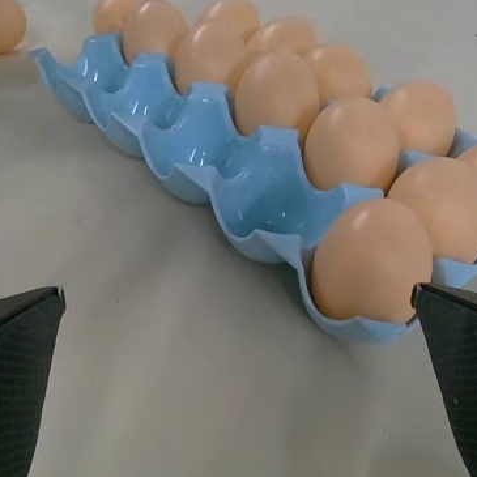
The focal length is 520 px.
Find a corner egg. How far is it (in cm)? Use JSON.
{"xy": [373, 255], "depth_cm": 16.8}
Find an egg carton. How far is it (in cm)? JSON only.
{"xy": [271, 213], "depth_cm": 22.4}
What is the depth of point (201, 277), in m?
0.209
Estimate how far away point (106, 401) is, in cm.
16.9
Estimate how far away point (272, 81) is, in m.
0.237
